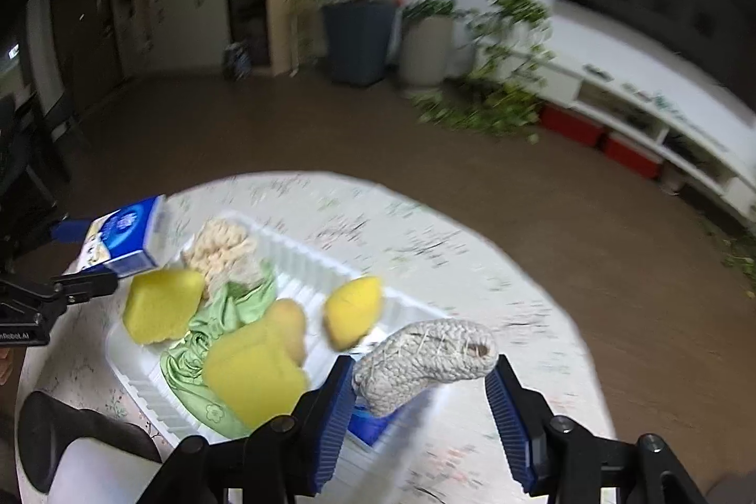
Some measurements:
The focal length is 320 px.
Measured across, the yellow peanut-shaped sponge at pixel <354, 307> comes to 5.0 centimetres.
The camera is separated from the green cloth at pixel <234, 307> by 19.0 centimetres.
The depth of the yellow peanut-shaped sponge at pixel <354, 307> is 22.0 centimetres.
